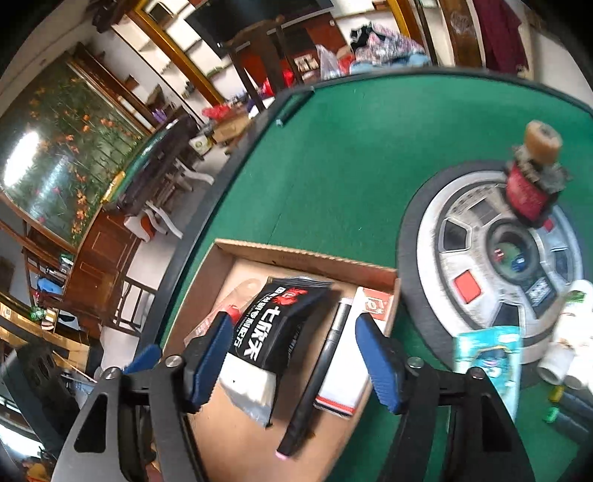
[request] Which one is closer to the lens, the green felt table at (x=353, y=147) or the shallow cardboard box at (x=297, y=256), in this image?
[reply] shallow cardboard box
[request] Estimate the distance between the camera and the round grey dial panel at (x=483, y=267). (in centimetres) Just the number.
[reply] 14
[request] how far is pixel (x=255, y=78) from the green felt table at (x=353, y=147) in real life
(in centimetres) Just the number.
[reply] 241
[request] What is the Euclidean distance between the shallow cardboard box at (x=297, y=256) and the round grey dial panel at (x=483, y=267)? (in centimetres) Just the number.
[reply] 16
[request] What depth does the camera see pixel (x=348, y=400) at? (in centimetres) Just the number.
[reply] 12
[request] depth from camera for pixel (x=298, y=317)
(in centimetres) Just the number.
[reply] 17
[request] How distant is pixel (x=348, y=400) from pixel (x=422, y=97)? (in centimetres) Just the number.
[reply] 42
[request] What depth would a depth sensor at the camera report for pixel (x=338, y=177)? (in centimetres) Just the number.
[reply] 27
